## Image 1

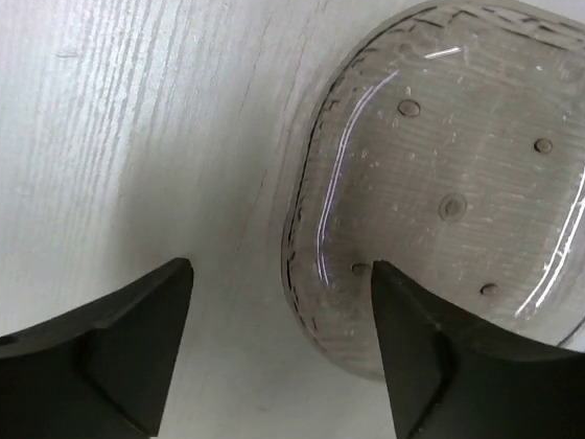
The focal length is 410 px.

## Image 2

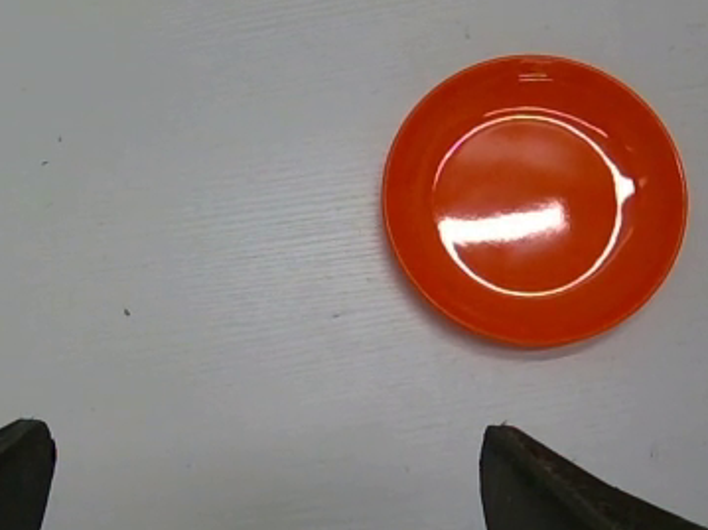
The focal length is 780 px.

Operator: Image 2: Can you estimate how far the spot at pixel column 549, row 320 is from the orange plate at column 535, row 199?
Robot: 6.3 cm
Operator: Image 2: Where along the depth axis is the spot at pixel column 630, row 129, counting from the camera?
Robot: 41.7 cm
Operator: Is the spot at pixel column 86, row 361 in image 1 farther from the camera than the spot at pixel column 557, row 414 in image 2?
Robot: no
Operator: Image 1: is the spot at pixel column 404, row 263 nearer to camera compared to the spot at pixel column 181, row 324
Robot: no
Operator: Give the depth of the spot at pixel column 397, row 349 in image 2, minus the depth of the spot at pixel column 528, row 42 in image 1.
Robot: 24.5 cm
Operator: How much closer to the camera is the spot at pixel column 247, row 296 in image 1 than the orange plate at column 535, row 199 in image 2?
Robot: 25.0 cm
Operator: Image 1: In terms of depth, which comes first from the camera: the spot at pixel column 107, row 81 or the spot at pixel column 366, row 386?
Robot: the spot at pixel column 107, row 81
